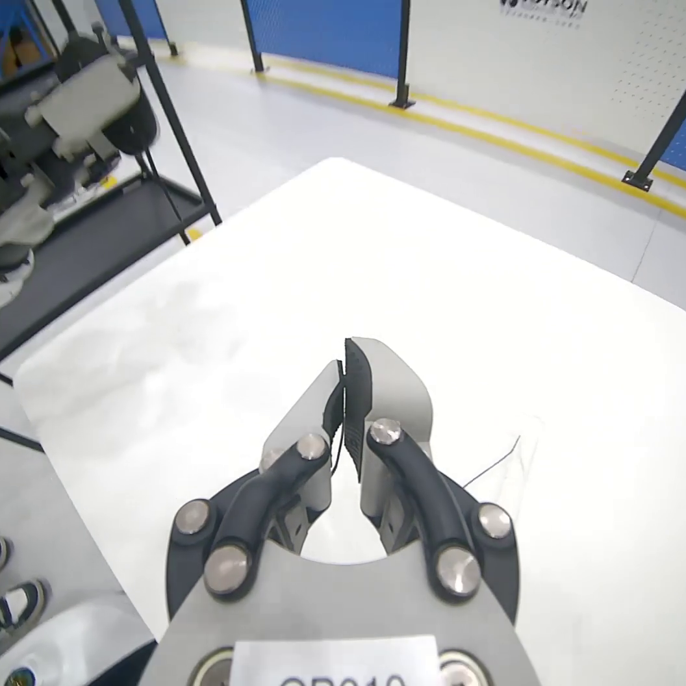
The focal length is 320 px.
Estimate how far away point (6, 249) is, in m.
0.18
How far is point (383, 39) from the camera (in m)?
1.75
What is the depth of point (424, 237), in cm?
44.7
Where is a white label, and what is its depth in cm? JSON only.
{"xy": [408, 660], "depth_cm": 5.4}
